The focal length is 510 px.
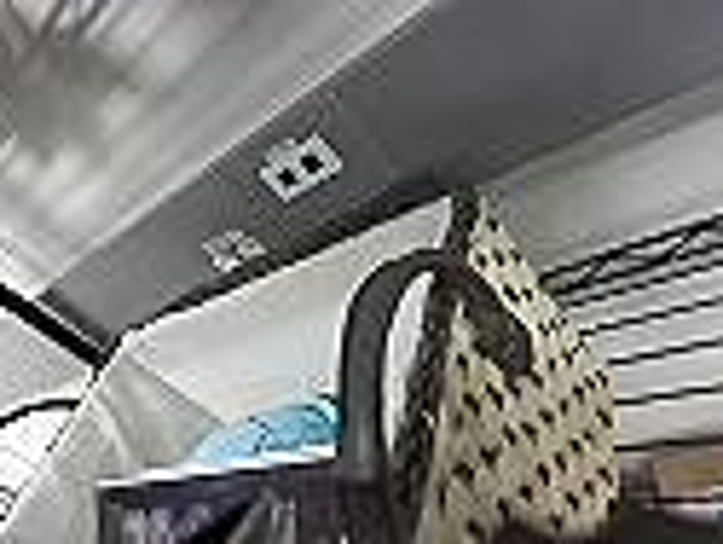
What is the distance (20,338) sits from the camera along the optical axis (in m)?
0.770

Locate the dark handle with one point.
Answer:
(378,361)

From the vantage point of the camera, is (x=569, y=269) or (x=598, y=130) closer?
(x=598, y=130)

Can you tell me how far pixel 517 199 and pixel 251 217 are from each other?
0.228 m

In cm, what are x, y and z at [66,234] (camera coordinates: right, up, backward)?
(-36.5, 4.7, -61.6)

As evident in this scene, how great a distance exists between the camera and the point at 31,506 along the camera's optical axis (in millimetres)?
381

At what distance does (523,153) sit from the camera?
0.339 metres

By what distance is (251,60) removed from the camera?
391 millimetres

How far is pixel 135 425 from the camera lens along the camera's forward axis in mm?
452

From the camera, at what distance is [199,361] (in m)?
0.454

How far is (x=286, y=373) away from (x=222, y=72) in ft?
0.832

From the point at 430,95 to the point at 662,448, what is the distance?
495 millimetres

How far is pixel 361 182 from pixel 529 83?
13.7cm

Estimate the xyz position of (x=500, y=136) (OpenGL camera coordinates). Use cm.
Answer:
(9.1, 8.9, -33.4)

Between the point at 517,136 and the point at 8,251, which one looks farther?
the point at 8,251

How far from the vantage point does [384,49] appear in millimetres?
312

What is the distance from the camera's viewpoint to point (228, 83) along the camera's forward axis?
16.20 inches
